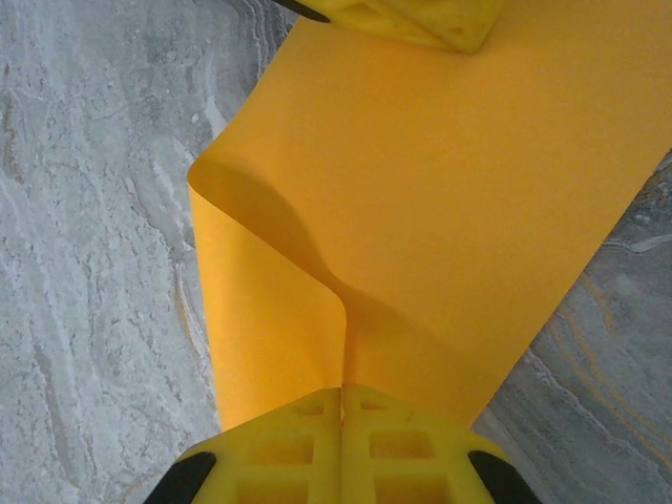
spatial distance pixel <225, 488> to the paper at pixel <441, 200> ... 6.9 cm
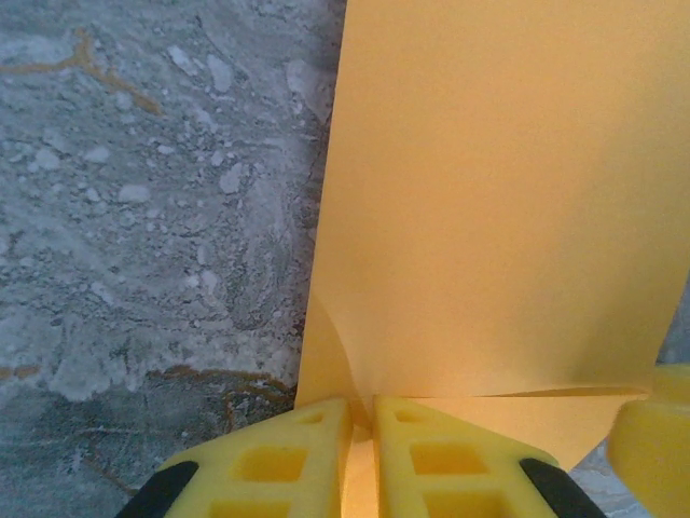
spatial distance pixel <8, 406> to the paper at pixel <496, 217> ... 9.6 cm
